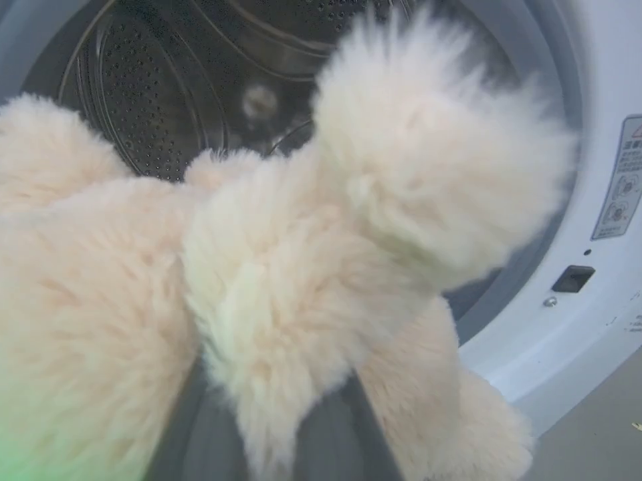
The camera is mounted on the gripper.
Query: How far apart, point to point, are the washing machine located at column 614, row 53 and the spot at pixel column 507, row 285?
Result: 14.0 centimeters
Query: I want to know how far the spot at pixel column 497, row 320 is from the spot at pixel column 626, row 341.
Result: 10.5 centimeters
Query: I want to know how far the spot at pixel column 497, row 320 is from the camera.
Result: 26.2 centimeters
